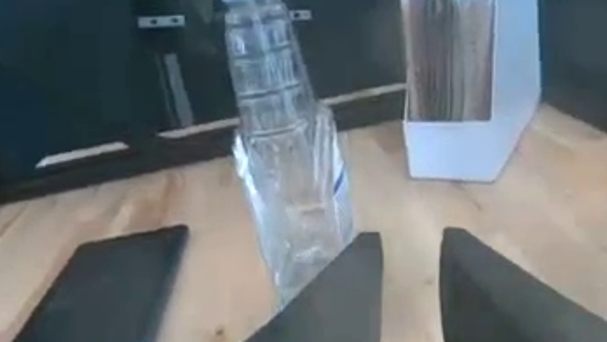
What move do the gripper fingers need, in their own frame, to reach the dark tablet at pixel [91, 327] in cm? Reply in plain English. That's 20.7cm left, 20.9cm down and 25.0cm forward.
